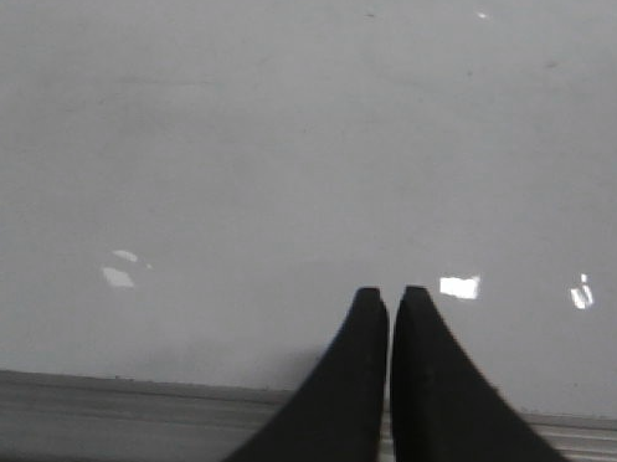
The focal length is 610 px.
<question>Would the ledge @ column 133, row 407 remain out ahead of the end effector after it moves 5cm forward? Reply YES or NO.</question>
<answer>NO</answer>
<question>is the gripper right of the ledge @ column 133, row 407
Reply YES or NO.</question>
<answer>YES</answer>
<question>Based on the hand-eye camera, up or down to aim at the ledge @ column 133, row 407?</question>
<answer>down</answer>
